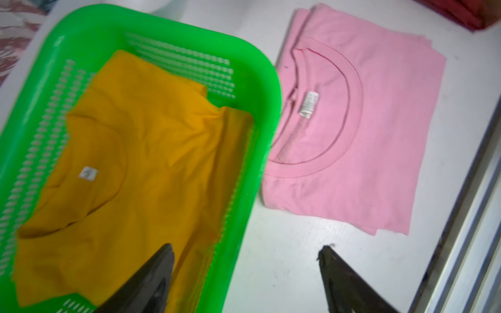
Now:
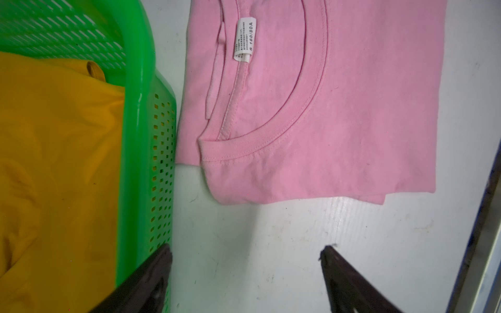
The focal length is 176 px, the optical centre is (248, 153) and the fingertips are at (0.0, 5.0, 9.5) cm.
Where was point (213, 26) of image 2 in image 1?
[287, 87]
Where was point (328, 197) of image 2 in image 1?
[339, 221]
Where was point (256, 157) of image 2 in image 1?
[298, 180]
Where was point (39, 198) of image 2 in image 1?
[126, 166]
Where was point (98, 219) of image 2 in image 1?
[170, 195]
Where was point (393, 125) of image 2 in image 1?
[389, 184]
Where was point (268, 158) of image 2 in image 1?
[306, 184]
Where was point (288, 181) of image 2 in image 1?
[317, 203]
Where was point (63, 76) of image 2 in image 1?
[185, 90]
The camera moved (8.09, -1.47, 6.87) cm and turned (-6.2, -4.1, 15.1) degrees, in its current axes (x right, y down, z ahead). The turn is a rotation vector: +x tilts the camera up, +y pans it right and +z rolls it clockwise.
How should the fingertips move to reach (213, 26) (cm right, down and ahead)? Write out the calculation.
In image 1: (287, 87)
Lens distortion: small
With the camera's turn undone = (287, 87) rotated by (6.2, 4.1, -15.1) degrees = (280, 53)
Shift in x = 280 - 213 = 67 px
Pixels from centre = 280 - 248 = 32 px
Depth = (focal length * move right - pixels from centre * move ahead) / shift = (176 * 8.09 - 32 * 6.87) / 67 = (1423.84 - 219.84) / 67 = 1204 / 67 = 18.0 cm
Right of the camera ~ -3.5 cm
Down from the camera ~ -12.2 cm
From the fingertips = (right, down, depth) - fingertips = (-3.5, -12.2, 18.0) - (0.0, 5.0, 9.5) = (-3.5, -17.2, 8.5) cm
Between the fingers? no
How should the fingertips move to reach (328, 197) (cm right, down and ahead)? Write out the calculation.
In image 1: (339, 221)
Lens distortion: small
With the camera's turn undone = (339, 221) rotated by (6.2, 4.1, -15.1) degrees = (365, 175)
Shift in x = 365 - 328 = 37 px
Pixels from centre = 365 - 248 = 117 px
Depth = (focal length * move right - pixels from centre * move ahead) / shift = (176 * 8.09 - 117 * 6.87) / 37 = (1423.84 - 803.79) / 37 = 620.05 / 37 = 16.8 cm
Right of the camera ~ 7.7 cm
Down from the camera ~ 3.9 cm
From the fingertips = (right, down, depth) - fingertips = (7.7, 3.9, 16.8) - (0.0, 5.0, 9.5) = (7.7, -1.1, 7.3) cm
Between the fingers? no
